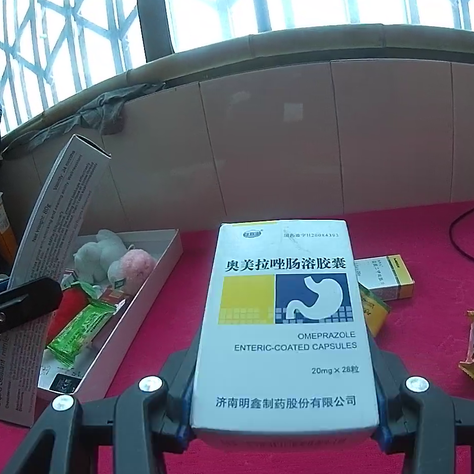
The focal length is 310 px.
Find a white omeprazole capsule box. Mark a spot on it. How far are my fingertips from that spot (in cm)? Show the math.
Where the fingertips would meet: at (286, 330), depth ≈ 12.9 cm
White omeprazole capsule box: at (283, 372), depth ≈ 8.1 cm
Forward = object depth - fingertip depth = 8.1 - 12.9 = -4.8 cm
Right of the fingertips ≈ -0.1 cm
Down from the fingertips ≈ -0.1 cm
Total distance = √(forward² + right² + down²) = √((-4.8)² + (-0.1)² + (-0.1)²) = 4.8 cm
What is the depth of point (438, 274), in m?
0.35
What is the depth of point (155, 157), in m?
0.48
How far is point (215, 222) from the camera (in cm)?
53.5
